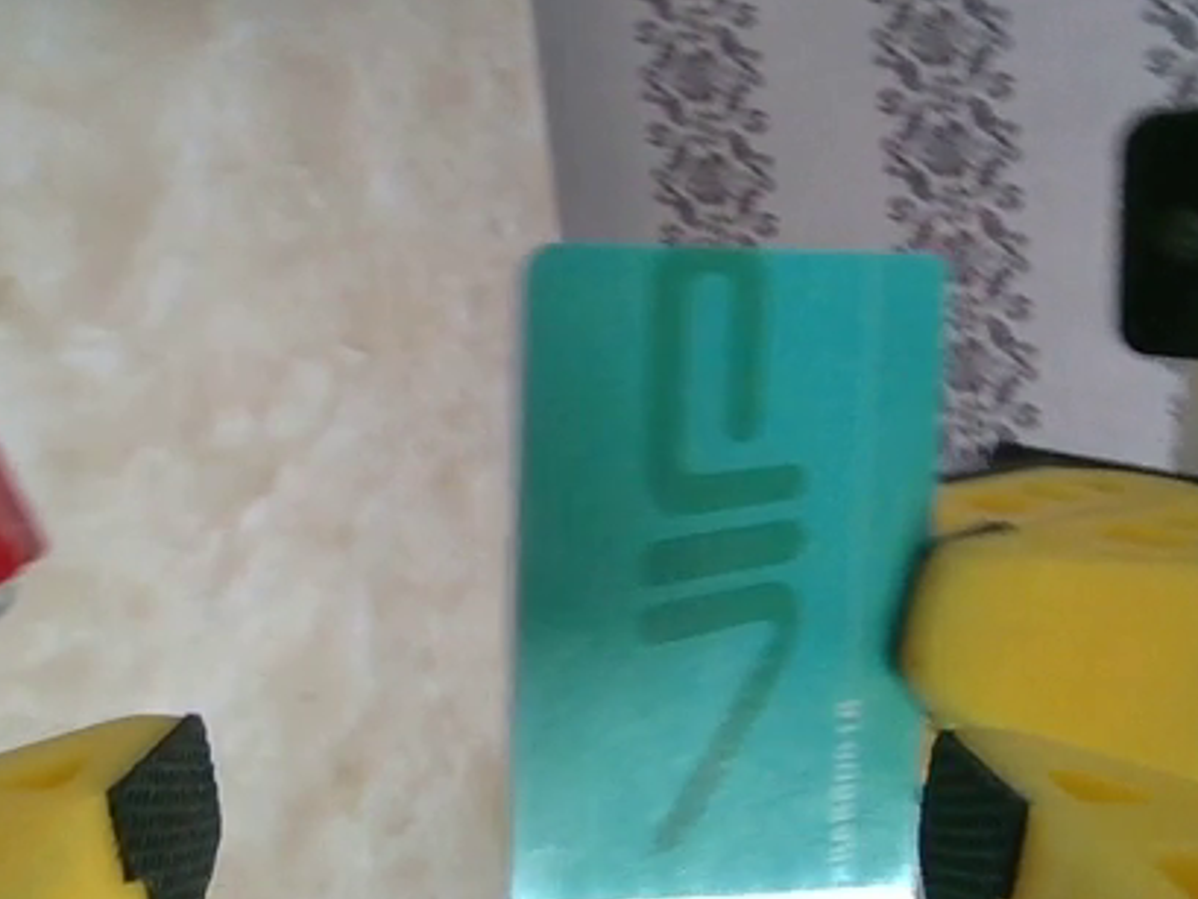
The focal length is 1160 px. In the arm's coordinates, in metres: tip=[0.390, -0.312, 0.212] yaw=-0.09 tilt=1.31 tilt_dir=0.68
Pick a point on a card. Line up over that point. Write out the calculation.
Card: at (727, 613)
Spot straight below the gripper: left of the image
Gap right in the image ≈ 0.022 m
Gap up in the image ≈ 0.015 m
Image right, in the arm's axes = (cos(yaw), sin(yaw)) = (cos(-0.09), sin(-0.09)) = (0.996, -0.090)
Image up, in the arm's axes = (-sin(yaw), cos(yaw)) = (0.090, 0.996)
Move = gap right × image right + gap up × image up = 0.022 × (0.996, -0.090) + 0.015 × (0.090, 0.996) = (0.023, 0.013) m
Goal = tip + move = (0.390, -0.312) + (0.023, 0.013) = (0.413, -0.299) m
Length of the move = √(0.023² + 0.013²) = 0.026 m
Lined up before the move (within 0.02 m)? 0.026 ≥ 0.02, so no
